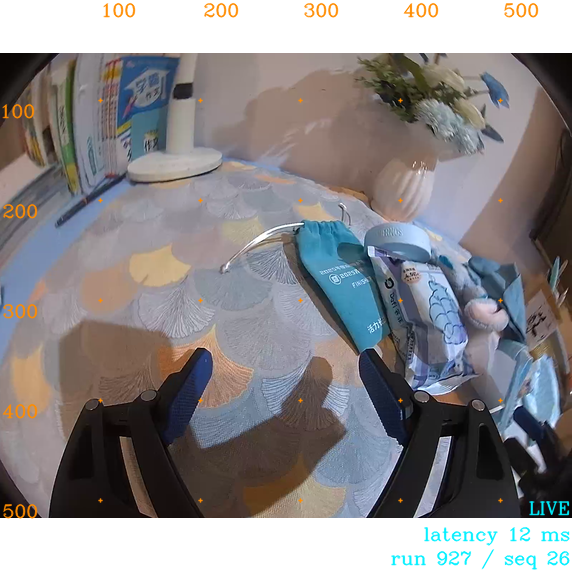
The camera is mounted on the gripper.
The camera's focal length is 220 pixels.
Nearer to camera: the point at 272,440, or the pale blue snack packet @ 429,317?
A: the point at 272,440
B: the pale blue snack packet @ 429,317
A: the point at 272,440

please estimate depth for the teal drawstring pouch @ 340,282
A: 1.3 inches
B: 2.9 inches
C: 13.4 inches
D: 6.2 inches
D: 6.2 inches

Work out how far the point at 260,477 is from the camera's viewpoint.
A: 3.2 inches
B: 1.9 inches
A: 3.2 inches

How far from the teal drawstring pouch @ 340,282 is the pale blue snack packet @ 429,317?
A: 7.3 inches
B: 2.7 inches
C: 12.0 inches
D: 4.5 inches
B: 2.7 inches

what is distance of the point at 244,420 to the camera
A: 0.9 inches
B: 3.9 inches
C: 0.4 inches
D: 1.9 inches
B: 3.9 inches

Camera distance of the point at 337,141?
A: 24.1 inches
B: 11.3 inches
B: 11.3 inches

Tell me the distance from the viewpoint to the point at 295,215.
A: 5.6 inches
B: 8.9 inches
B: 8.9 inches

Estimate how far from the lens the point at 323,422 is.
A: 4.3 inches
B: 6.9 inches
A: 4.3 inches

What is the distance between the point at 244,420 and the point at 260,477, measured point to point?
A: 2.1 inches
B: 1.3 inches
B: 1.3 inches

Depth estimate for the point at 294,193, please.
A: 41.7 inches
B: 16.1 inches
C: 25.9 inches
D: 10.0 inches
D: 10.0 inches

